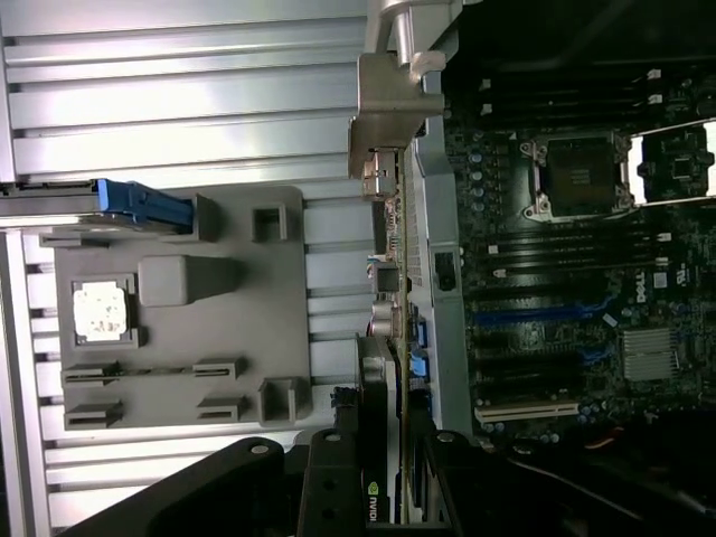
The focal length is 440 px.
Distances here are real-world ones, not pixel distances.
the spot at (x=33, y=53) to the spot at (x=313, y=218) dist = 288mm
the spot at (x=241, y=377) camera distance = 391mm
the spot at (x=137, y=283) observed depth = 377mm
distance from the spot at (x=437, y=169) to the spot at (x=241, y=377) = 262mm
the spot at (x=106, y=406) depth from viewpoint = 377mm
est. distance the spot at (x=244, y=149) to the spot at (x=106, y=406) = 254mm
